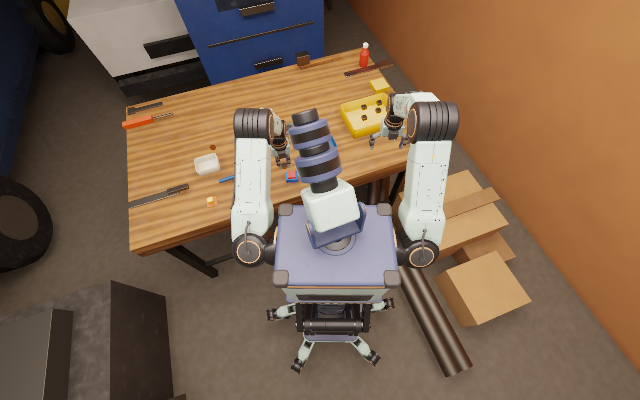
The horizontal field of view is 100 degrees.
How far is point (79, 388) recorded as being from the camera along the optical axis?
1203mm

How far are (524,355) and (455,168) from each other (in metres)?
1.433

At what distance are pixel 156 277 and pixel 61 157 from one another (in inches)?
65.52

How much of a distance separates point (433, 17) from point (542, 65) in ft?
3.597

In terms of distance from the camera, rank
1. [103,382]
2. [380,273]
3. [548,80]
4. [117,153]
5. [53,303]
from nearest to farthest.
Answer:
[380,273] → [103,382] → [53,303] → [548,80] → [117,153]

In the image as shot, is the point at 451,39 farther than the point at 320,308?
Yes

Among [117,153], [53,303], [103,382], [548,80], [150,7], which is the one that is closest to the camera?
[103,382]

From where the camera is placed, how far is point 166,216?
1272 millimetres

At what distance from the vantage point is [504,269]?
5.667 feet

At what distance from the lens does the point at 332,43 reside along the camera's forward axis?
3285mm

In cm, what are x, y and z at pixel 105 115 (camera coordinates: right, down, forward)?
(-221.8, -87.4, 280.1)

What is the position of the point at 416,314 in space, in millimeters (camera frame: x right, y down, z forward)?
(609, 722, 1708)

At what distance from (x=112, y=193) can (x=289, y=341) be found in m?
1.965

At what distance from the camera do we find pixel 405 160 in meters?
1.391

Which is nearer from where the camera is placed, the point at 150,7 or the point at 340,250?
the point at 340,250

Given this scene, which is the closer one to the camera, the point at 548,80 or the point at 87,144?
the point at 548,80

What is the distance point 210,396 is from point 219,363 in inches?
6.84

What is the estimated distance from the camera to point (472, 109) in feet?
7.339

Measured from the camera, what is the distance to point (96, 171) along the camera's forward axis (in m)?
2.466

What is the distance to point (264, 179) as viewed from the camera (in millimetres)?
705

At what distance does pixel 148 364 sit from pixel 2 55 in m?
2.946

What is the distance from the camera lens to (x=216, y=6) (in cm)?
189.3

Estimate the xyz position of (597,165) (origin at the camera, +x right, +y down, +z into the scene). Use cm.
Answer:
(155.3, -19.3, 151.5)
